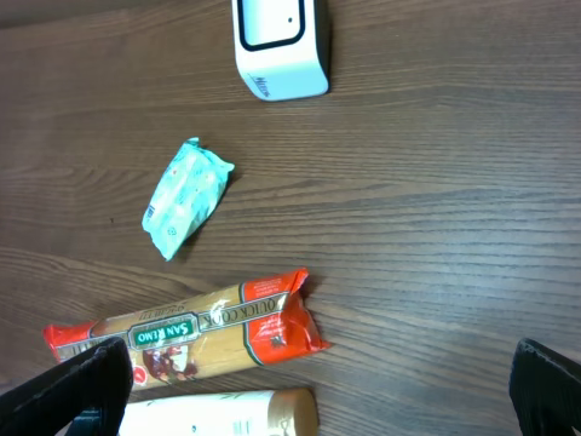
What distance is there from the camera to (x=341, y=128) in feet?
1.334

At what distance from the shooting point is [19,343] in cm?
53.6

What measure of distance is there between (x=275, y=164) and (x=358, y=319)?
0.186 m

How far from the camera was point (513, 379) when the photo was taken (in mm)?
90

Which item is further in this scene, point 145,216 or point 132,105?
point 132,105

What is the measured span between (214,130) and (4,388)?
1.410 ft

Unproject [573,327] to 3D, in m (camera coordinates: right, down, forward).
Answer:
(0.217, 0.084, 0.284)

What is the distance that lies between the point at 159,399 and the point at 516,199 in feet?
1.250

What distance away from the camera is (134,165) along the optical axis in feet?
1.714

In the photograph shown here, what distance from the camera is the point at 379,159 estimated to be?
1.252ft

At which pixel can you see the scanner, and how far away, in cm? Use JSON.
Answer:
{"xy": [282, 46], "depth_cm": 38.1}

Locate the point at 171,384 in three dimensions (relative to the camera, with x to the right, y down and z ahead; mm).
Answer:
(-126, 177, 426)

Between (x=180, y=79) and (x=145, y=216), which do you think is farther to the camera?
(x=180, y=79)

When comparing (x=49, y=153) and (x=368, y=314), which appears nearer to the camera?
(x=368, y=314)

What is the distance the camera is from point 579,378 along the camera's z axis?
0.068m

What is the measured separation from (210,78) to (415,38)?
25.4cm

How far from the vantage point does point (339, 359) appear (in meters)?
0.356

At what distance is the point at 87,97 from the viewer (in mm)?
596
